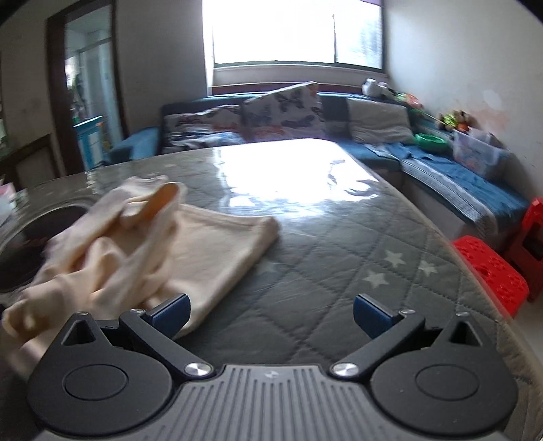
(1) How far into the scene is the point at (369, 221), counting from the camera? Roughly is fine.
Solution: About 28cm.
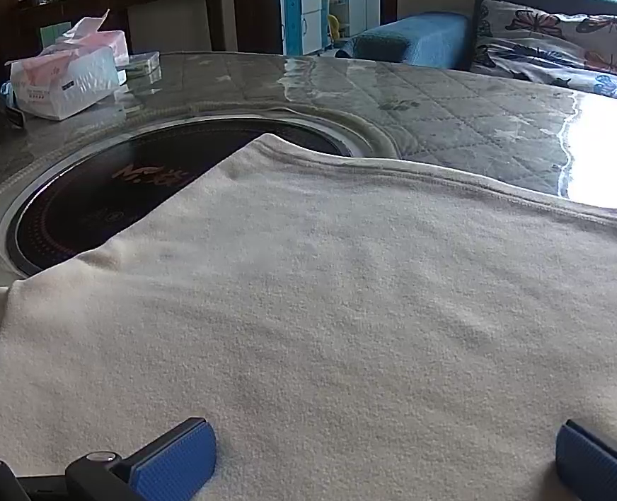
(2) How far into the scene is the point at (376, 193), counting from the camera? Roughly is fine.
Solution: About 29cm.
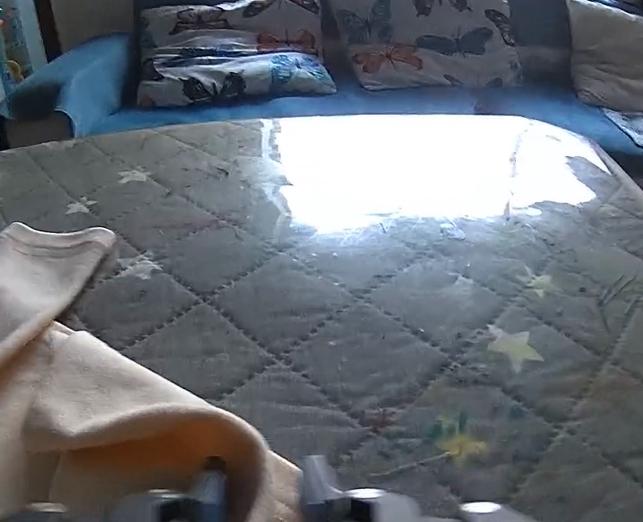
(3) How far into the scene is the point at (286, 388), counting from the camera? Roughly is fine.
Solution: About 20cm.
